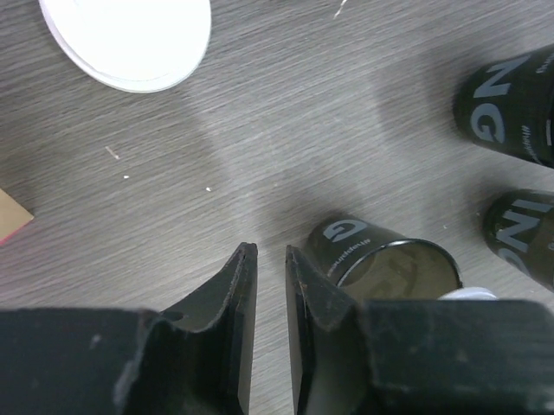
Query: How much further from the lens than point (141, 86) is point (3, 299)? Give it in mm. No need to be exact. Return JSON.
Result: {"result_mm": 34}
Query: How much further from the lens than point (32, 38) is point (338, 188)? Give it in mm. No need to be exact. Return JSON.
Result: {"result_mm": 71}
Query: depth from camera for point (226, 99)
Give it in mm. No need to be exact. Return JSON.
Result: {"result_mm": 231}
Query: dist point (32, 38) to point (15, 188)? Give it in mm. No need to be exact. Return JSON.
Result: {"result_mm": 92}
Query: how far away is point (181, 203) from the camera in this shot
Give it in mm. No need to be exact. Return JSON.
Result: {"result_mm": 244}
